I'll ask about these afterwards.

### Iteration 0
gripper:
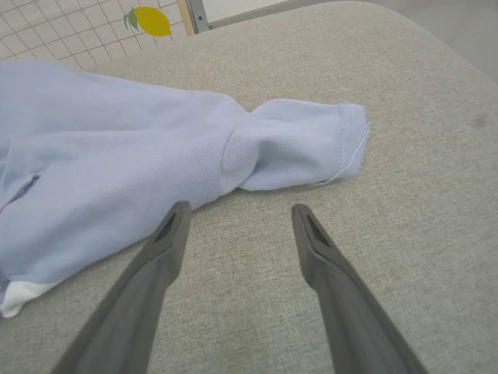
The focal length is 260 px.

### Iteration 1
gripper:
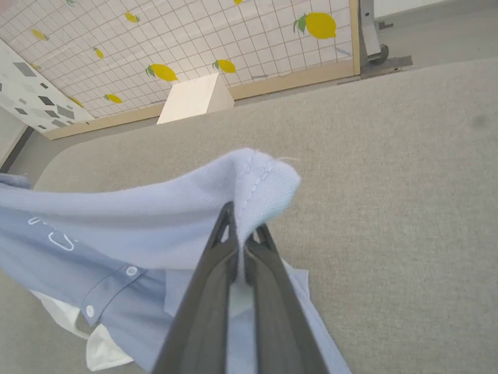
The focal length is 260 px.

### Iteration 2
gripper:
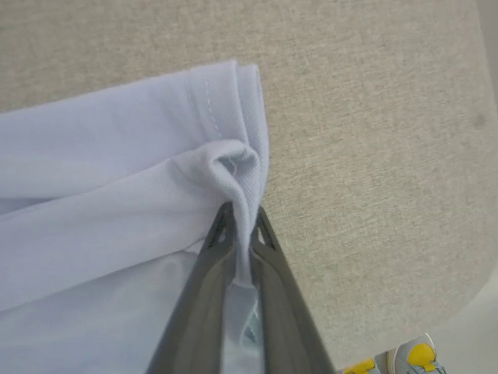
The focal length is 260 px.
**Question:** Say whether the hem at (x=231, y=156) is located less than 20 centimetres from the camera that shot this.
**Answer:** yes

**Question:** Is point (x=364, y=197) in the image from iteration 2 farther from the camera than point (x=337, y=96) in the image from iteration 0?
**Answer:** no

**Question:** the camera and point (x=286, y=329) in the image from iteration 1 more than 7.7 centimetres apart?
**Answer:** no

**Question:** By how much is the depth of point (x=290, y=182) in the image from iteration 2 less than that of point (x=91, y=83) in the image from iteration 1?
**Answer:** 95.8 centimetres

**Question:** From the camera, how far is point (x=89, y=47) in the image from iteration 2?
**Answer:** 10.2 centimetres

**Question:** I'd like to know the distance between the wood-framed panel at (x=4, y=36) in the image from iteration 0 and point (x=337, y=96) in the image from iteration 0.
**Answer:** 90.9 centimetres

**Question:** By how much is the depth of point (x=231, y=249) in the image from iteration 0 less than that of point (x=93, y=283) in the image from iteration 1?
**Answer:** 9.5 centimetres

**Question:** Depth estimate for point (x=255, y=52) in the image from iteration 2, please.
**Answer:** 11.9 centimetres

